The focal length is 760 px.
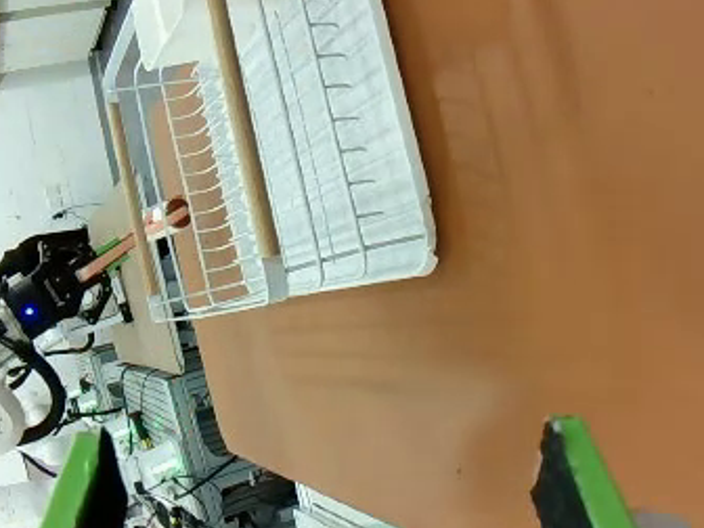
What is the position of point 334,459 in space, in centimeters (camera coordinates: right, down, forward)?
(-2.0, 22.3, 84.5)

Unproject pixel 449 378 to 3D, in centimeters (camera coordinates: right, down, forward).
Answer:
(7.8, 9.1, 59.7)

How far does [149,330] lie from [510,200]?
2.114 metres

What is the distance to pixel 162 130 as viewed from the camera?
117.7cm

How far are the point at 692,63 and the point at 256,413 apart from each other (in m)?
0.835

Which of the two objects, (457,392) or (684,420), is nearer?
(684,420)

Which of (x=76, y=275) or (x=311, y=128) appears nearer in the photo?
(x=311, y=128)

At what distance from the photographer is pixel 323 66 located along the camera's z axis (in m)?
0.663

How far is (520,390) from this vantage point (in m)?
0.519

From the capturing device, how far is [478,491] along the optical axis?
1.939 feet

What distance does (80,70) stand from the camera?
5197 mm

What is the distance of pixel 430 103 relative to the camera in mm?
543

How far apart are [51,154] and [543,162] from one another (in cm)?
516.4

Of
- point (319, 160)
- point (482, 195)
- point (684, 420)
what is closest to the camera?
point (684, 420)

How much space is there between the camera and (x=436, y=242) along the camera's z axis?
0.572m

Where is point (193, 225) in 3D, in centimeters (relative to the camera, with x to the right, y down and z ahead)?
(-22.2, -5.5, 105.2)

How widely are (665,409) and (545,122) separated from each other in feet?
0.604

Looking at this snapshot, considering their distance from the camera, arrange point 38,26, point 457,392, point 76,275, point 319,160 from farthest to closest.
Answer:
1. point 38,26
2. point 76,275
3. point 319,160
4. point 457,392

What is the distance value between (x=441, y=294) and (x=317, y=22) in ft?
0.884

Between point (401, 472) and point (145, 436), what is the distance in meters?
2.403

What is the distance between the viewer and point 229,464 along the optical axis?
236.9 cm

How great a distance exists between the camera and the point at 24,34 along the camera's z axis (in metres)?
4.577

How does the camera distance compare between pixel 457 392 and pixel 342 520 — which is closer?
pixel 457 392
